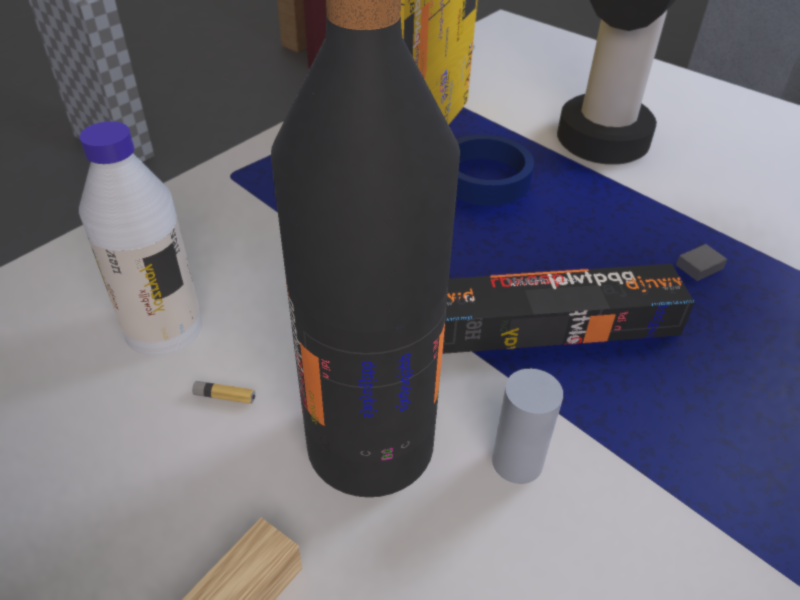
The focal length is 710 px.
Does the spot at [130, 108] or the spot at [329, 328] sit farther from the camera? -> The spot at [130, 108]
Does the bottle at [137, 244] or the spot at [472, 139] sit farther from the camera? -> The spot at [472, 139]
Does the spot at [97, 168] or the spot at [636, 322] sit farther from the camera? -> The spot at [636, 322]
